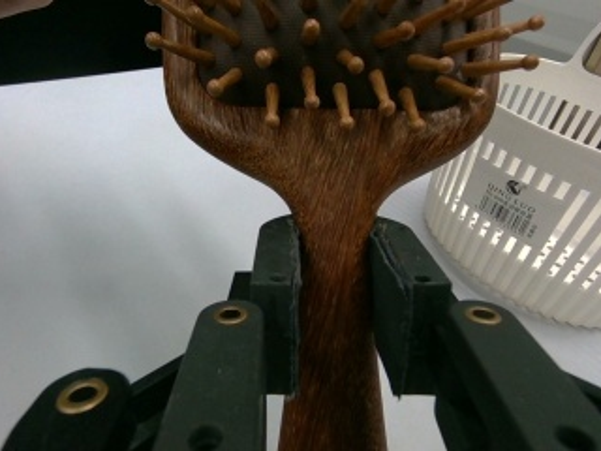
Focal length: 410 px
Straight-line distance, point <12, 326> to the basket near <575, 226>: 26.8 cm.
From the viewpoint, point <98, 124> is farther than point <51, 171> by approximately 5.9 cm.
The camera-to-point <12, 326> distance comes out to 19.1 cm.
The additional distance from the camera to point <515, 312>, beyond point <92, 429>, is 18.0 cm.
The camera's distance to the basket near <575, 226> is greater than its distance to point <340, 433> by 10.3 cm.
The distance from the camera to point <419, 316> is 7.3 cm.
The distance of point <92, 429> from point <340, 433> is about 5.2 cm.
